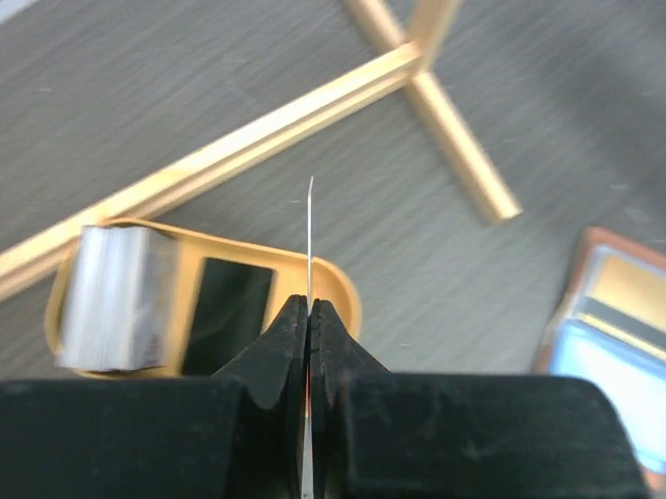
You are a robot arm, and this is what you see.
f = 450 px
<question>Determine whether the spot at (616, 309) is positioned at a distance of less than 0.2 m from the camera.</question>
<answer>no</answer>
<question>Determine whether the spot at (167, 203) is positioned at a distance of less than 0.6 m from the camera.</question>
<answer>yes</answer>
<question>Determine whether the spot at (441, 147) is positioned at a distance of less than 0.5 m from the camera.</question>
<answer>yes</answer>
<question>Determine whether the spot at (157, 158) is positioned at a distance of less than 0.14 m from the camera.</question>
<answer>no</answer>
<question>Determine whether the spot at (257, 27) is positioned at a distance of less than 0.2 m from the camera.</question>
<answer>no</answer>
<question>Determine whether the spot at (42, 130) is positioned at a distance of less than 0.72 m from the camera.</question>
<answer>yes</answer>
